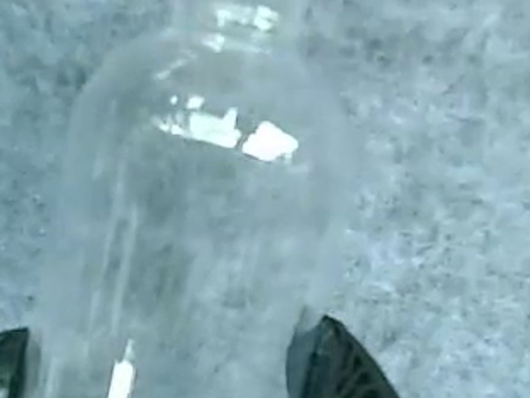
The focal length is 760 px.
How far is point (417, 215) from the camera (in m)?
0.142
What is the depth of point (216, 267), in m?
0.132
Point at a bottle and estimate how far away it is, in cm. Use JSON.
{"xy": [208, 152], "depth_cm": 12.7}
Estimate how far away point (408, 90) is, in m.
0.137
